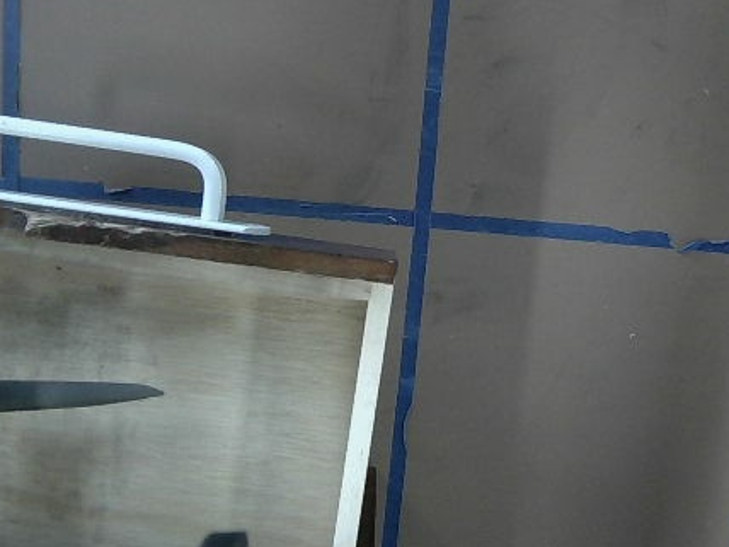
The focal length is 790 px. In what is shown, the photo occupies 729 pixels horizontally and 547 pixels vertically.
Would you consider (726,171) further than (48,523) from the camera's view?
Yes

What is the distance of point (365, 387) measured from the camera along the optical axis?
33.8 cm

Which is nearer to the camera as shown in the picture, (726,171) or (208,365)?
(208,365)

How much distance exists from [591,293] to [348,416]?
0.192 metres

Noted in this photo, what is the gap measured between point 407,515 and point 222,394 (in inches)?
7.95

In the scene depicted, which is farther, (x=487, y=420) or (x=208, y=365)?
(x=487, y=420)

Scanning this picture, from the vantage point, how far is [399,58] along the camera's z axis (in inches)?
17.95

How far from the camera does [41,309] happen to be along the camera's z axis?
14.42 inches

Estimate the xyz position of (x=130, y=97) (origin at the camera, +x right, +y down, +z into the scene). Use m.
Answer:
(-0.136, -0.102, 0.469)

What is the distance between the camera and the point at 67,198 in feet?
1.584

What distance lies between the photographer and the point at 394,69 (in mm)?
457

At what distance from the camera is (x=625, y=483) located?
0.504m

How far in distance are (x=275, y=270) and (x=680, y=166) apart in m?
0.282

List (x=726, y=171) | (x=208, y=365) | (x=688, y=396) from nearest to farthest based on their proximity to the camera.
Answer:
(x=208, y=365) < (x=726, y=171) < (x=688, y=396)

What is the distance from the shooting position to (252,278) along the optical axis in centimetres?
30.9

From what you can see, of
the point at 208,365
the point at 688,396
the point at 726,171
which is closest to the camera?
the point at 208,365

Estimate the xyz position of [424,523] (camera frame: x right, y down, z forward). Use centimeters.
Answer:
(4.0, 16.3, 51.6)

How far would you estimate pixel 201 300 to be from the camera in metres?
0.363

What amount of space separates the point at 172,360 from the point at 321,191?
152mm

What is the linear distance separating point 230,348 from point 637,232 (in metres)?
0.257

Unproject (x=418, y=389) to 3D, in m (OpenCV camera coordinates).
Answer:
(0.034, 0.073, 0.497)

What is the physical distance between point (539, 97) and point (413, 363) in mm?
180

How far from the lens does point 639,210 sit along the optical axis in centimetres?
46.7
